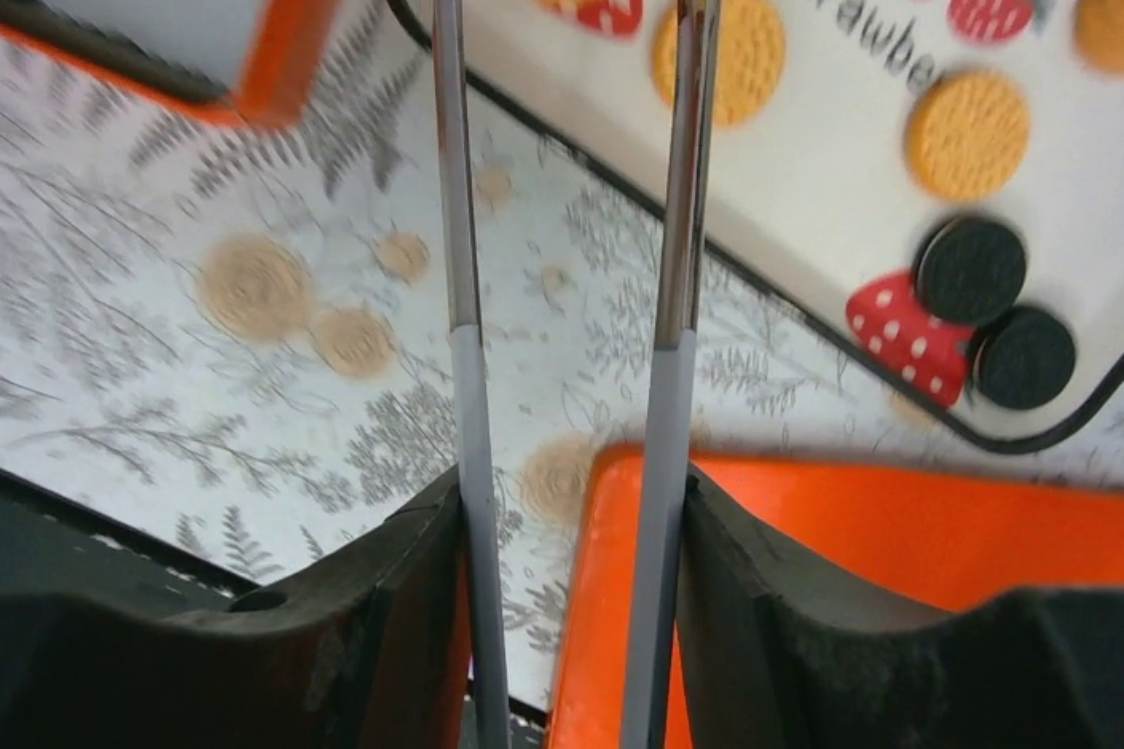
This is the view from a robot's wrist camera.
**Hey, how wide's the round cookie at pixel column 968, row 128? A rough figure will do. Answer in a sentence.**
Width-wise, the round cookie at pixel column 968, row 128 comes in at 5 centimeters.

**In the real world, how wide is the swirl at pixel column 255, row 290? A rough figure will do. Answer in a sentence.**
A gripper closing on the swirl at pixel column 255, row 290 needs an opening of about 4 centimeters.

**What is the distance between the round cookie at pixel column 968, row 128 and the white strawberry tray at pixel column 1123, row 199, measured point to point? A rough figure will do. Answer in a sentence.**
The round cookie at pixel column 968, row 128 and the white strawberry tray at pixel column 1123, row 199 sit about 9 centimeters from each other.

